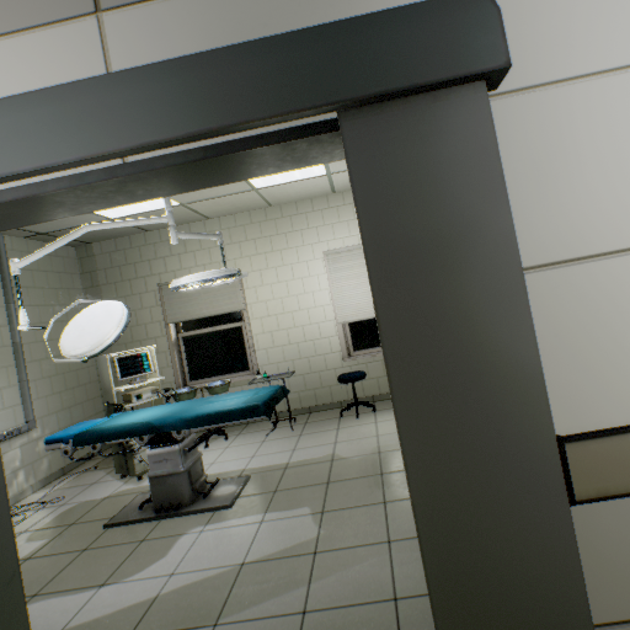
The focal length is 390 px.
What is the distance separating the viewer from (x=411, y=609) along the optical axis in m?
2.08

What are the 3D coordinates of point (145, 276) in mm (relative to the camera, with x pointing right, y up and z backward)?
(-2699, 644, -6491)

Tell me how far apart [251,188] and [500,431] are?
4752 millimetres

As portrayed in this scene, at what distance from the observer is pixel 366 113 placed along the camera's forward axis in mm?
1025

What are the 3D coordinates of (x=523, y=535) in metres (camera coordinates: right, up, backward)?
(0.55, -0.57, -1.03)

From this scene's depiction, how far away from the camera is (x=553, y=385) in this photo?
1073 mm

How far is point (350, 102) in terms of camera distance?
99 centimetres

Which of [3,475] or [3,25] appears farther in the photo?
[3,475]

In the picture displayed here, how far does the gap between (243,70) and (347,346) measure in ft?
17.7

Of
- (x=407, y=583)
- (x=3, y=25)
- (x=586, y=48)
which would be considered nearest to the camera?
(x=586, y=48)

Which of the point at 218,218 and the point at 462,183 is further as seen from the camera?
the point at 218,218

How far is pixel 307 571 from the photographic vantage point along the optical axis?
2.56m

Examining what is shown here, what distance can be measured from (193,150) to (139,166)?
167 millimetres

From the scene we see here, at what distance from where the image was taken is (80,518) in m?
4.13

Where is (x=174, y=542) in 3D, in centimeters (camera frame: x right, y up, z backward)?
(-110, -178, -329)

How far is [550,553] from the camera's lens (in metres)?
1.02

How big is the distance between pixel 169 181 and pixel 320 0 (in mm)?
704

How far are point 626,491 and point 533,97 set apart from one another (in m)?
1.10

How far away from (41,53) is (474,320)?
4.94 ft

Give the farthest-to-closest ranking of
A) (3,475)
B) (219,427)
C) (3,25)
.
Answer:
(219,427) > (3,475) > (3,25)

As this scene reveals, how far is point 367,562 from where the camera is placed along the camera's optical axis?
8.24 feet

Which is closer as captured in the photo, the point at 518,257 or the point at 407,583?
the point at 518,257

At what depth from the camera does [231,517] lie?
3.47 m
